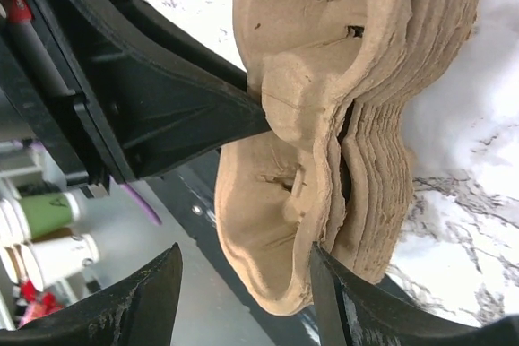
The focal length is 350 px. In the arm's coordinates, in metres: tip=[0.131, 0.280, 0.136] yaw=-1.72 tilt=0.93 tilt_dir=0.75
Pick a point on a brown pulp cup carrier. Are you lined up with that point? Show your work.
Brown pulp cup carrier: at (338, 58)
Spot straight below the gripper: (385, 190)
Error right in the image ≈ 0.010 m, after correcting for the viewing angle (in raw pixels, the point is left of the landing spot)
Error up in the image ≈ 0.076 m
Image right, in the arm's axes = (cos(yaw), sin(yaw)) = (cos(-1.72), sin(-1.72)) = (-0.149, -0.989)
Image up, in the arm's axes = (-sin(yaw), cos(yaw)) = (0.989, -0.149)
Move = error right × image right + error up × image up = 0.010 × (-0.149, -0.989) + 0.076 × (0.989, -0.149) = (0.074, -0.021) m
New position = tip + move = (0.131, 0.280) + (0.074, -0.021) = (0.205, 0.259) m
Length of the move = √(0.074² + (-0.021)²) = 0.077 m
Lined up (within 0.02 m)? 0.077 ≥ 0.02, so no
